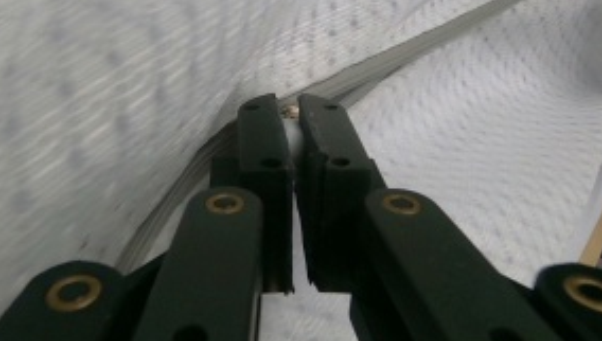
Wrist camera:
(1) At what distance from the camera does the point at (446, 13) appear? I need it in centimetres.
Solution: 17.1 cm from the camera.
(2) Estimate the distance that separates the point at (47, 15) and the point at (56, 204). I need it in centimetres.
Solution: I'd say 3.8 cm.
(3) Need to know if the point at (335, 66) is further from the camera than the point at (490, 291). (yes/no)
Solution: yes
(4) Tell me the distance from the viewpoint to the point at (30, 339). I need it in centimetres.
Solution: The point at (30, 339) sits about 5.1 cm away.
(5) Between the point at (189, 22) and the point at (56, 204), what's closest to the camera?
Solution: Looks like the point at (56, 204).
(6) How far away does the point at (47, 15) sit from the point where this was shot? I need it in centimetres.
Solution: Somewhere near 8.6 cm.
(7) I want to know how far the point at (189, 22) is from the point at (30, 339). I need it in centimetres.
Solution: Approximately 8.0 cm.
